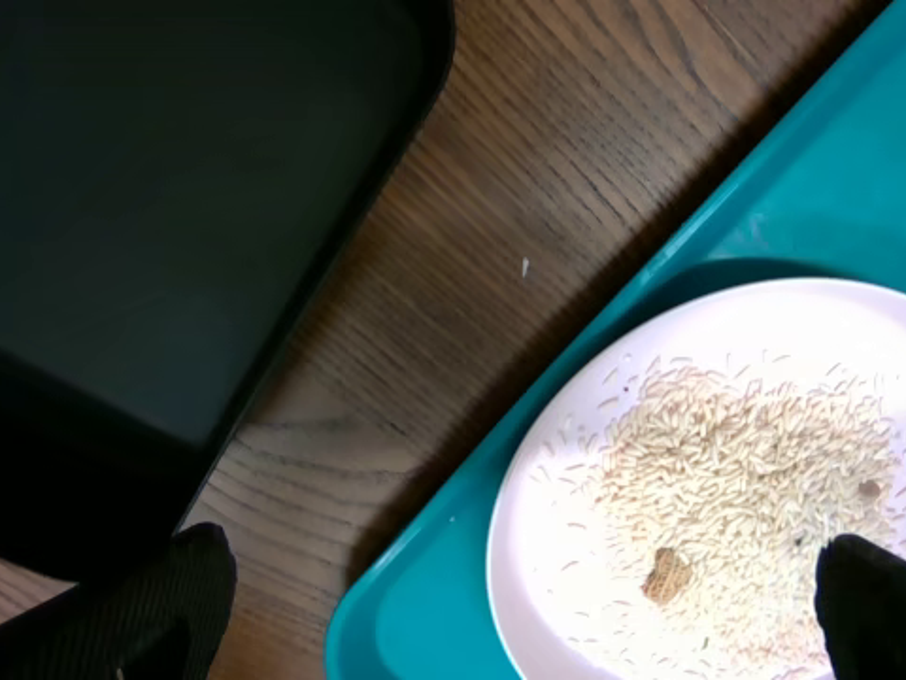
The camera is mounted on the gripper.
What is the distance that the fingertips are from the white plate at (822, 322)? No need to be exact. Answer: The white plate is located 142 mm from the end effector's fingertips.
